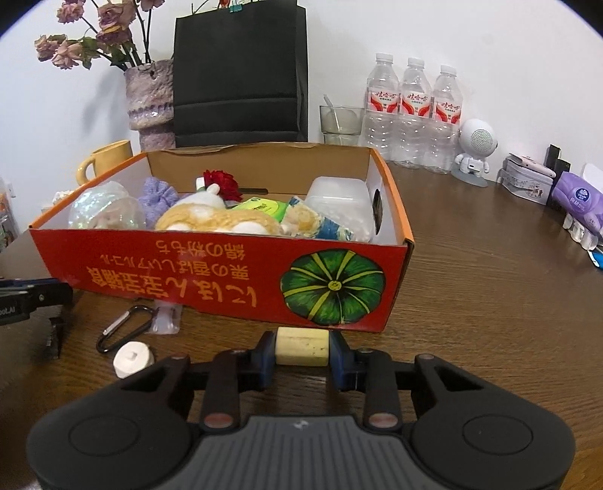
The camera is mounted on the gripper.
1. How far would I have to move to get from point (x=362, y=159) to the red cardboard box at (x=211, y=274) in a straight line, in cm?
Around 25.0 cm, point to point.
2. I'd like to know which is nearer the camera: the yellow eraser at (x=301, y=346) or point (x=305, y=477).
It looks like point (x=305, y=477) is nearer.
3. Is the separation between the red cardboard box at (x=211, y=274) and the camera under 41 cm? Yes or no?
Yes
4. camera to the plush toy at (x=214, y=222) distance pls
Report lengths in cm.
Depth: 19.1 cm.
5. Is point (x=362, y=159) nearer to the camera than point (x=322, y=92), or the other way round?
Point (x=362, y=159) is in front.
